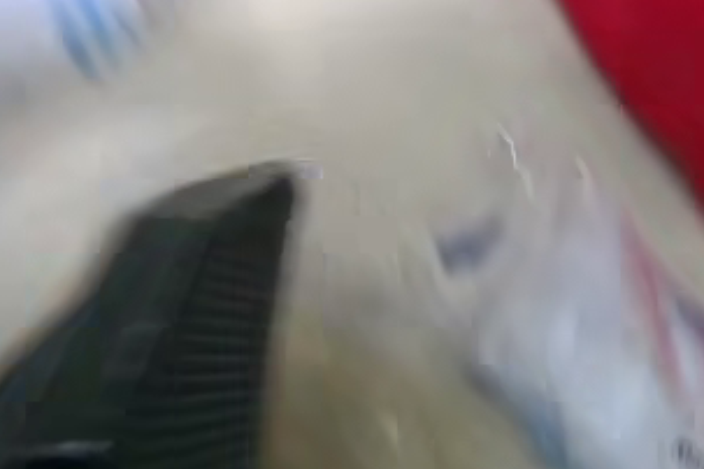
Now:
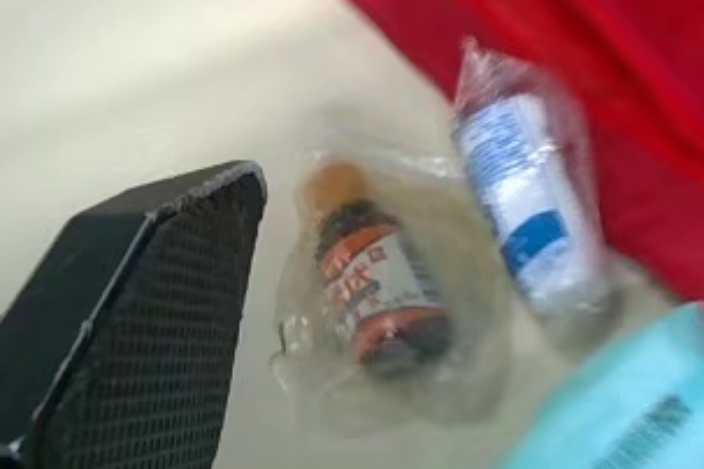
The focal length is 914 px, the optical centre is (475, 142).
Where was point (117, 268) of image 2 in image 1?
on the gripper
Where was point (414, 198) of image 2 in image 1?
[366, 385]
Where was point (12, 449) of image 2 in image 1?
on the gripper
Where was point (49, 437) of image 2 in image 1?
on the gripper
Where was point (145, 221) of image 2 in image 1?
on the gripper
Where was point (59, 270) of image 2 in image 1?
on the gripper
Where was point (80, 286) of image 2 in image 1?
on the gripper
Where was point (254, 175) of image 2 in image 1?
on the gripper
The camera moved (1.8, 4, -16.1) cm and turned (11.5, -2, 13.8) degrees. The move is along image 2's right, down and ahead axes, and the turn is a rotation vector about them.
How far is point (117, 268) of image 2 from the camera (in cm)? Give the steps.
Same point in image 1: it moves with the camera, so can't triangulate
Estimated depth: about 7.0 cm
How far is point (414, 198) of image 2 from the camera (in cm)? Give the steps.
Same point in image 1: (366, 385)
Lens distortion: small
With the camera's turn undone = (366, 385) rotated by (-11.5, 2, -13.8) degrees = (480, 610)
Shift in y = 610 - 198 = 412 px
Pixels from centre = 610 - 142 = 468 px
Depth = (focal length * move down - pixels from centre * move ahead) / shift = (914 * 4 - 468 * (-16.1)) / 412 = (3656 - (-7534.8)) / 412 = 11190.8 / 412 = 27.2 cm
